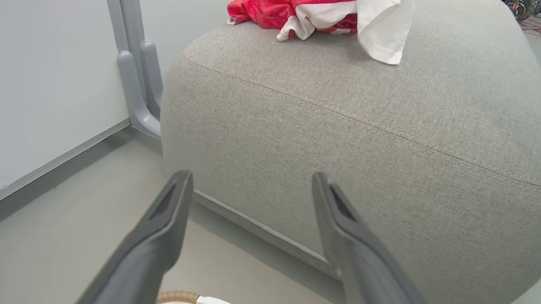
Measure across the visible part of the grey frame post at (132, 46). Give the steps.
Actual size ~ 8.4 cm
Edges: (118, 49), (153, 42)
Apparent size = sqrt((153 - 118)**2 + (49 - 42)**2) = 36 px
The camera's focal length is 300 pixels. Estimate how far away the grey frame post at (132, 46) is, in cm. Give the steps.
Distance from the camera = focal length * actual size / apparent size = 300 * 8.4 / 36 = 70.0 cm
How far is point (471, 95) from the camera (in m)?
0.34
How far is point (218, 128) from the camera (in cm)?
41.5
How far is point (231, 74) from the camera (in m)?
0.40
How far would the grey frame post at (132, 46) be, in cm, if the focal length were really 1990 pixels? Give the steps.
Distance from the camera = focal length * actual size / apparent size = 1990 * 8.4 / 36 = 464.3 cm
